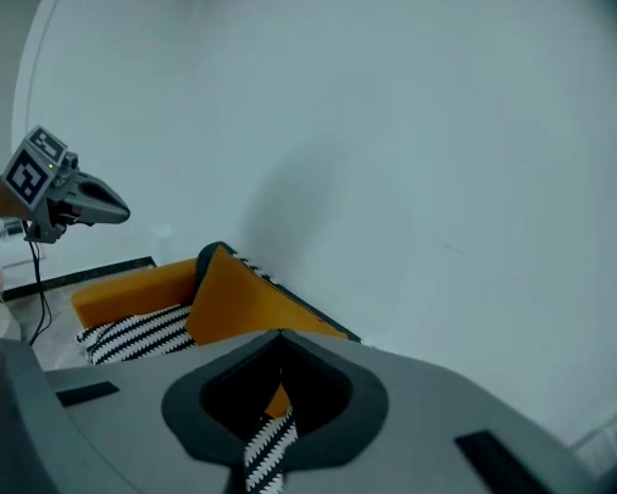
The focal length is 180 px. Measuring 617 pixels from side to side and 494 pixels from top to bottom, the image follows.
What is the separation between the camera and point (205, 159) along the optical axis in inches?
29.44

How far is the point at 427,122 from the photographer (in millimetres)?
346

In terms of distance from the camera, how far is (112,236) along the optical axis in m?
0.856

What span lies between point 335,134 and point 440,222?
34.5cm

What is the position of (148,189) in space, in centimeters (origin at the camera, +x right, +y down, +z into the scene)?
(-109.1, -39.2, 94.1)

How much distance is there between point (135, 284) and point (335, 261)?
29.92 inches

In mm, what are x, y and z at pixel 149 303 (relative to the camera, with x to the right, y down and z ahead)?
(-662, 251, 591)

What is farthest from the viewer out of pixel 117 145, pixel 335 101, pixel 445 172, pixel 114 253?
pixel 114 253

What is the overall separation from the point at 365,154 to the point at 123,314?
102.2cm

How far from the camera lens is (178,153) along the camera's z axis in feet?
2.843

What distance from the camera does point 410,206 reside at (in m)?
0.415

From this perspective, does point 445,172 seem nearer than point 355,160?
Yes

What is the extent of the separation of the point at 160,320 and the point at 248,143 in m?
0.812

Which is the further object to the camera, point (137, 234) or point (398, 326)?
point (137, 234)

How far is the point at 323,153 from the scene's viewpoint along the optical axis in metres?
0.487

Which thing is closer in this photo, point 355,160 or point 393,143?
point 393,143

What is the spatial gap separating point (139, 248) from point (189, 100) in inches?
44.17

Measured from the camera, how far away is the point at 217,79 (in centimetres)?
60.1

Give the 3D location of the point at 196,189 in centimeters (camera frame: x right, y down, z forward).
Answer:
(-58.1, -30.2, 82.7)

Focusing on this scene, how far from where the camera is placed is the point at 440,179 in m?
0.367

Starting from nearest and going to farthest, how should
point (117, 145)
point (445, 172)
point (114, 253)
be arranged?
point (445, 172) < point (117, 145) < point (114, 253)

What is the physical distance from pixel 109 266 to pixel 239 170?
1313 millimetres

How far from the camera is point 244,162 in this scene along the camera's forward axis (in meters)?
0.632
